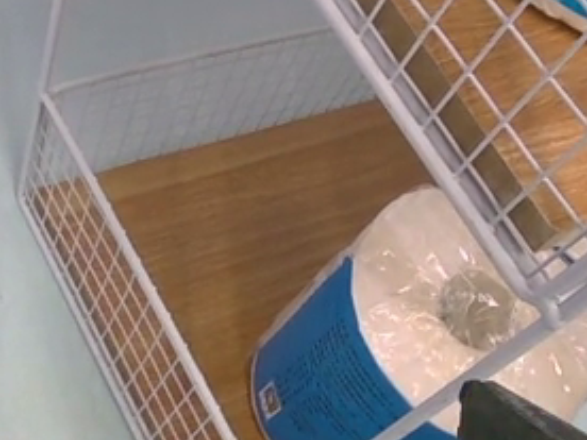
Input: Is the distance from the camera to the spot at [458, 26] greater than the distance to the blue roll @ [388, 362]? Reply YES or NO.
Output: NO
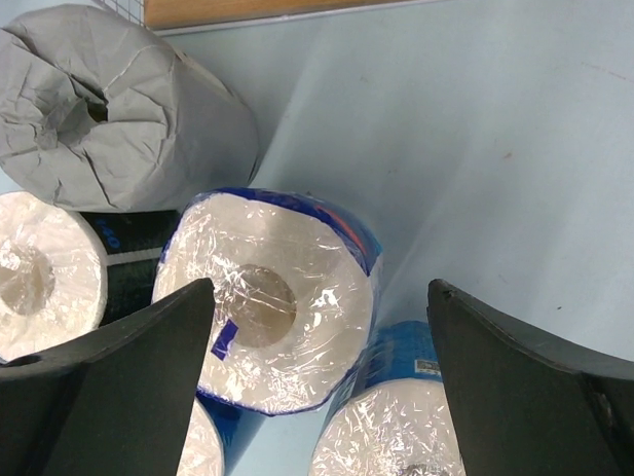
Input: Is the distance from the camera to the back blue roll @ [271, 299] greater than the distance to the spot at [78, 397]? Reply YES or NO.
Output: YES
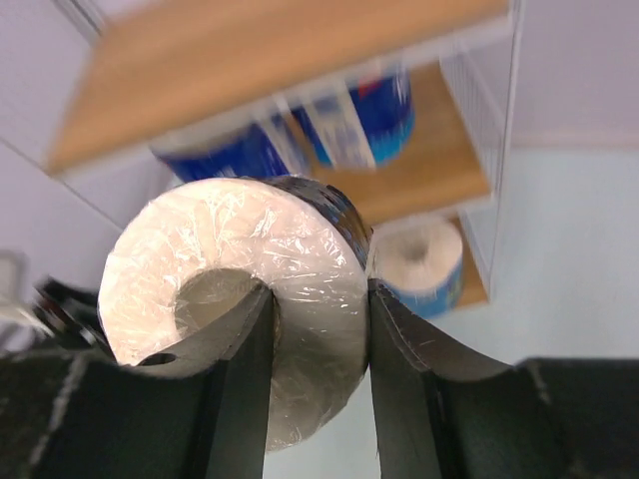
Input: Is the distance from the camera to the spot at [385, 388] greater than the distance to the spot at [424, 367]? Reply YES or NO.
Output: YES
